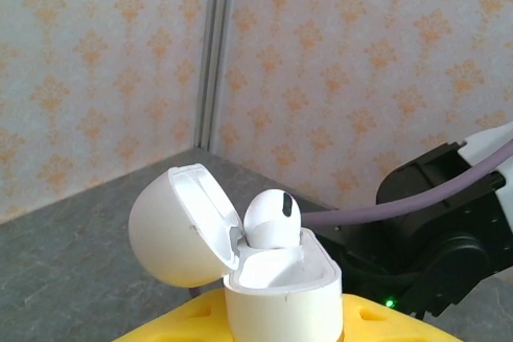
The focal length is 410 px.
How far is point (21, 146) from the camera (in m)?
0.581
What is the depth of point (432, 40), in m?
0.660
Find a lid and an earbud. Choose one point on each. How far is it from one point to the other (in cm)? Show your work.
Lid: pixel (185, 224), depth ~ 6.4 cm
Earbud: pixel (273, 211), depth ~ 9.4 cm
Difference in the image plane ~ 1.3 cm
Depth difference = 9.4 - 6.4 = 3.0 cm
Straight-line distance = sqrt(difference in the image plane**2 + depth difference**2) = sqrt(1.3**2 + 3.0**2) = 3.3 cm
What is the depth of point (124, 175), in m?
0.737
